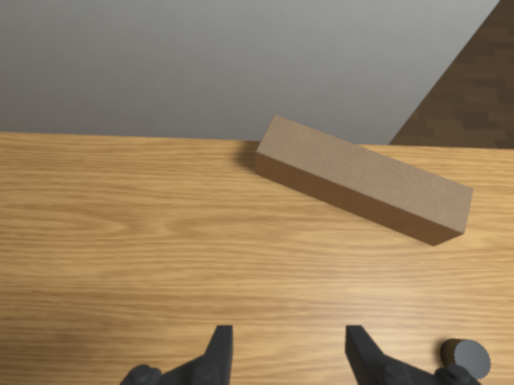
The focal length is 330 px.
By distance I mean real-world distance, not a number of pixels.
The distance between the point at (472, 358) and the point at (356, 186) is 0.186 meters.
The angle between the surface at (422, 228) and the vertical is 0°.
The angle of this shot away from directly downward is 22°.
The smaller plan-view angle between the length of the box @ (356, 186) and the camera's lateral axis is 24°.
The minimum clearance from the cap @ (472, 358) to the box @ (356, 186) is 0.092 meters.
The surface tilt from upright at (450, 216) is 90°.
